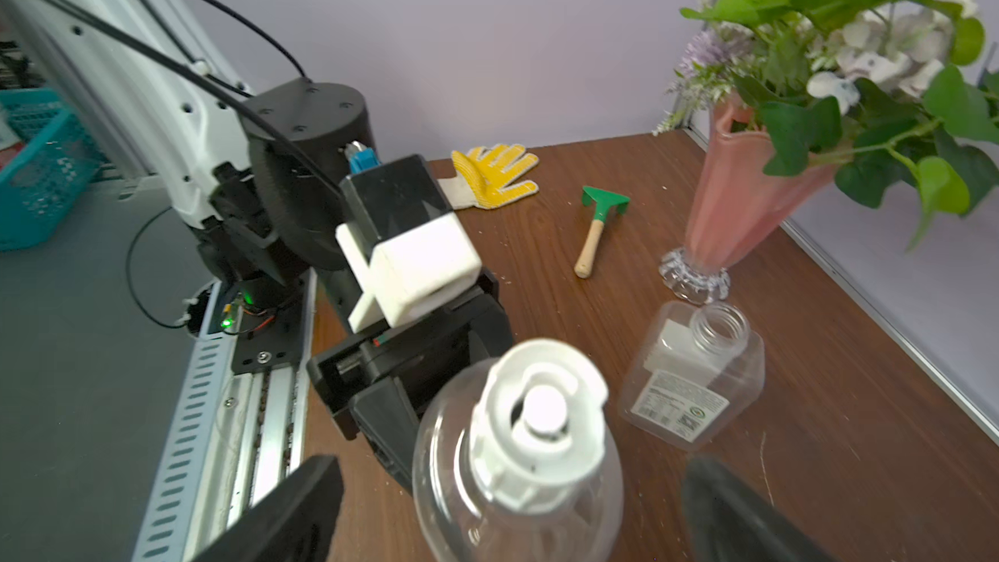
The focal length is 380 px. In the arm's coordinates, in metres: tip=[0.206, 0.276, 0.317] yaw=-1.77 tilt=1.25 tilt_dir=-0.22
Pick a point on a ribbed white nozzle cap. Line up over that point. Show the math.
Ribbed white nozzle cap: pixel (539, 422)
Going straight down, the gripper lands at: (497, 477)
Gap right in the picture: about 0.008 m
Gap up in the picture: about 0.003 m
Picture right, in the arm's axes = (cos(yaw), sin(yaw)) = (cos(-1.77), sin(-1.77)) = (-0.198, -0.980)
Picture up, in the arm's axes = (-sin(yaw), cos(yaw)) = (0.980, -0.198)
Move = gap right * picture right + gap up * picture up = 0.008 * (-0.198, -0.980) + 0.003 * (0.980, -0.198) = (0.001, -0.008) m
New position = tip + move = (0.206, 0.276) + (0.001, -0.008) = (0.207, 0.268) m
Distance to move = sqrt(0.001^2 + (-0.008)^2) = 0.008 m
Lined up to begin with (within 0.02 m)? 0.008 < 0.02, so yes
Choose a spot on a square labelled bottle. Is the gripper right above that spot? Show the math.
Square labelled bottle: pixel (693, 381)
Going straight down, the gripper lands at: (497, 477)
Gap right in the picture: about 0.172 m
Gap up in the picture: about 0.127 m
Picture right, in the arm's axes = (cos(yaw), sin(yaw)) = (cos(-1.77), sin(-1.77)) = (-0.198, -0.980)
Picture up, in the arm's axes = (-sin(yaw), cos(yaw)) = (0.980, -0.198)
Move = gap right * picture right + gap up * picture up = 0.172 * (-0.198, -0.980) + 0.127 * (0.980, -0.198) = (0.090, -0.194) m
New position = tip + move = (0.206, 0.276) + (0.090, -0.194) = (0.296, 0.082) m
Distance to move = sqrt(0.090^2 + (-0.194)^2) = 0.214 m
Lined up (within 0.02 m)? 0.214 >= 0.02, so no
